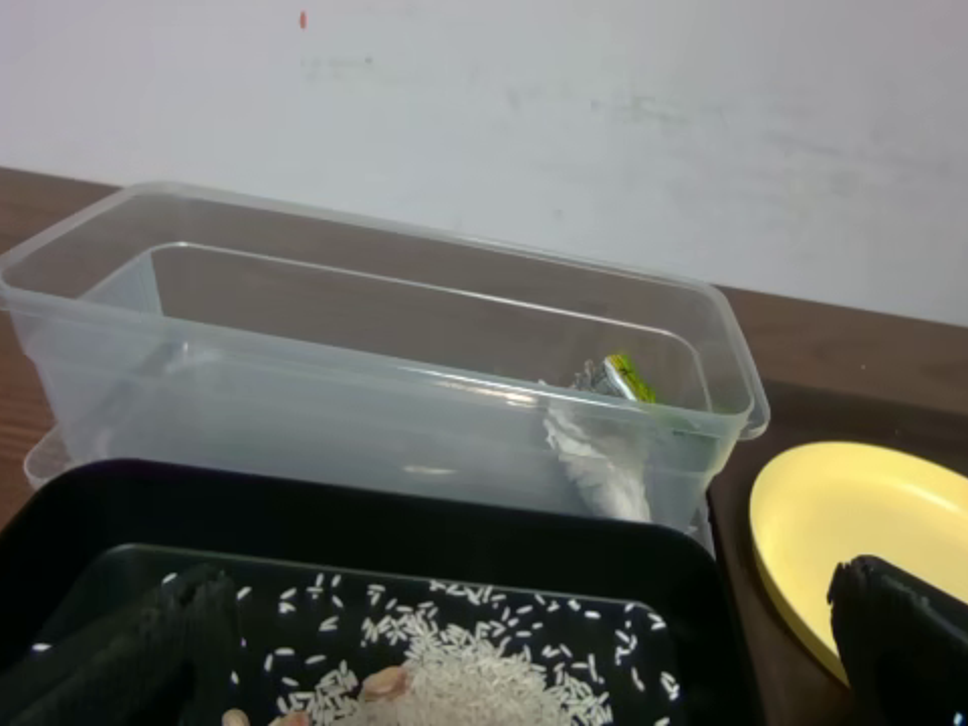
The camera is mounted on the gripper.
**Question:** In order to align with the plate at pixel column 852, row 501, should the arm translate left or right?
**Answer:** right

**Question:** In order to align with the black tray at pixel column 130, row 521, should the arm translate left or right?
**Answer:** left

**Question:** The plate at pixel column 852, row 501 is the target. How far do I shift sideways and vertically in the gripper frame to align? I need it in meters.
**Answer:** 0.184 metres right, 0.163 metres down

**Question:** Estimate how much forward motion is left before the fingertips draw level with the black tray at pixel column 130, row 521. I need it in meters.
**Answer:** 0.141 metres

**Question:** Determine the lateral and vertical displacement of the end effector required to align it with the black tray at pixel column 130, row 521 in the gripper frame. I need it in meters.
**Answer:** 0.166 metres left, 0.104 metres down

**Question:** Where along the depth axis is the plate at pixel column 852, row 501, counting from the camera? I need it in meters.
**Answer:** 0.375 metres

